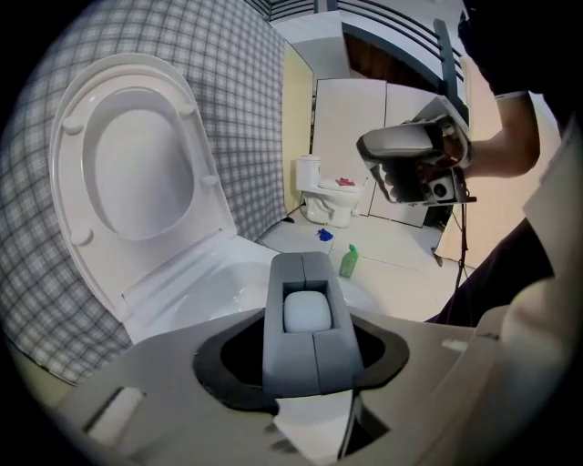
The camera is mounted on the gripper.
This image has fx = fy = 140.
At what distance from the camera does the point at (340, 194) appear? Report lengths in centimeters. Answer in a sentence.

The camera sees the point at (340, 194) at a depth of 112.1 centimeters.

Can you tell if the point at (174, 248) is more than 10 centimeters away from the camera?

Yes

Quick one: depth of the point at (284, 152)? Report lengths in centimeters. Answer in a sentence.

Seen from the camera, the point at (284, 152) lies at a depth of 110.0 centimeters.

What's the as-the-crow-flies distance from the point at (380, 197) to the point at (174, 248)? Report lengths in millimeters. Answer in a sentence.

The point at (380, 197) and the point at (174, 248) are 1845 millimeters apart.

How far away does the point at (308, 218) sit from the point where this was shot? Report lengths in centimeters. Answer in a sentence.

The distance from the camera to the point at (308, 218) is 143.7 centimeters.

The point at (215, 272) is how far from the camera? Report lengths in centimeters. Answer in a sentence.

The z-distance from the camera to the point at (215, 272) is 28.6 centimeters.

